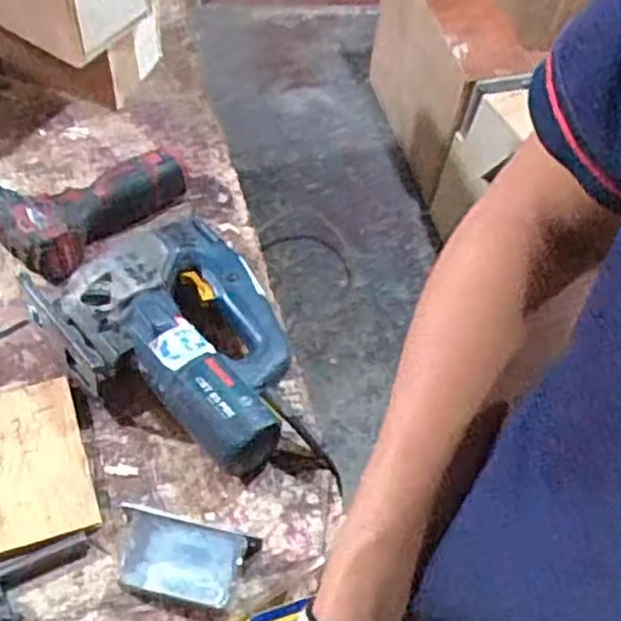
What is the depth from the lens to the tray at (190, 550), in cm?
58.0
